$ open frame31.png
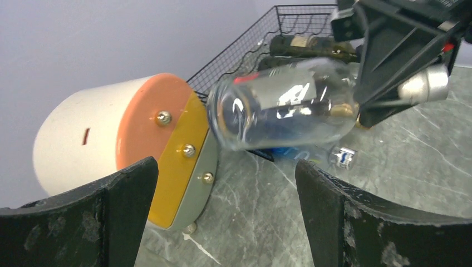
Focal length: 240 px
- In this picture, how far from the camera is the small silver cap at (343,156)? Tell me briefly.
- Roughly 37.3 cm from the viewpoint.
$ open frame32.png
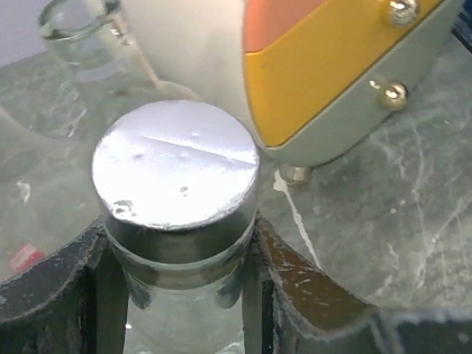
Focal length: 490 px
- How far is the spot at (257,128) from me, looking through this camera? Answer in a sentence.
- It's roughly 29.7 cm from the lens.
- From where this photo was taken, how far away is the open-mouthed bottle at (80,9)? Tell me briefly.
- Close to 15.9 cm.
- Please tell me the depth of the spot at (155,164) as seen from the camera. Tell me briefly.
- Close to 9.2 cm.
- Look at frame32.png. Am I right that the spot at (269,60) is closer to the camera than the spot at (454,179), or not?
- Yes.
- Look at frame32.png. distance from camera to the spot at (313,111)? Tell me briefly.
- Approximately 31.7 cm.
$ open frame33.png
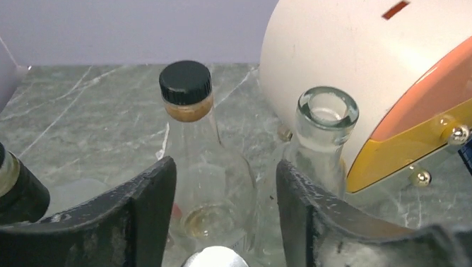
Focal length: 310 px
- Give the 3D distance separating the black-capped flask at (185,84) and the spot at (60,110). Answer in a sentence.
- They're about 42.5 cm apart.
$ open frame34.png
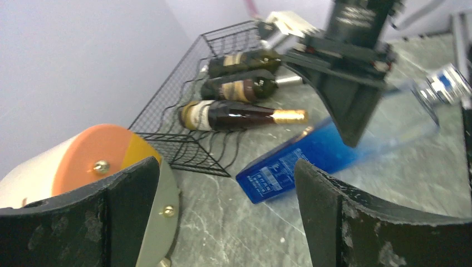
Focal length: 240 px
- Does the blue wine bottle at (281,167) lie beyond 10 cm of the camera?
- Yes.
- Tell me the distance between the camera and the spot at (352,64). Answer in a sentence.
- That's 23.1 cm.
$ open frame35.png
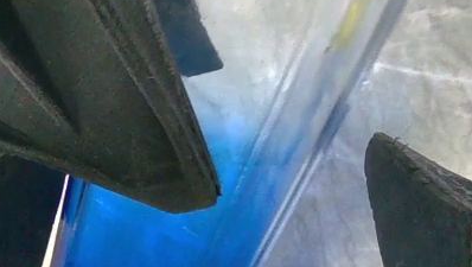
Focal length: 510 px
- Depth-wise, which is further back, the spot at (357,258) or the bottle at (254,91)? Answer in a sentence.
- The farther one is the spot at (357,258).
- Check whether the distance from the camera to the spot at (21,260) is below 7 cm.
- No.
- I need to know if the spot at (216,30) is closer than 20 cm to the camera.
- Yes.
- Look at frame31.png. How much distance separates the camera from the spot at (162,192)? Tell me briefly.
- About 33.3 cm.
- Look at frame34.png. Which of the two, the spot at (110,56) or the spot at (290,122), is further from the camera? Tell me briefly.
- The spot at (110,56), I'd say.
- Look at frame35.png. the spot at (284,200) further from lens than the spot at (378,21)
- Yes.
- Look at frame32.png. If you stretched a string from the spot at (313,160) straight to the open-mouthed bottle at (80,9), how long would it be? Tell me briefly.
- About 23.6 cm apart.
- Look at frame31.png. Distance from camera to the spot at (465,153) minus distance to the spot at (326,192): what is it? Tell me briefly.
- Close to 28.6 cm.
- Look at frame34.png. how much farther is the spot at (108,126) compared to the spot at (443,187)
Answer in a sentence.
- It's 7.4 cm deeper.
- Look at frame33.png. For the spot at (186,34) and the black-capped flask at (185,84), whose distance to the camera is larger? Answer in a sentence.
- My answer is the spot at (186,34).
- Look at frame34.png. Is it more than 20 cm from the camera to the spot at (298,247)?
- Yes.
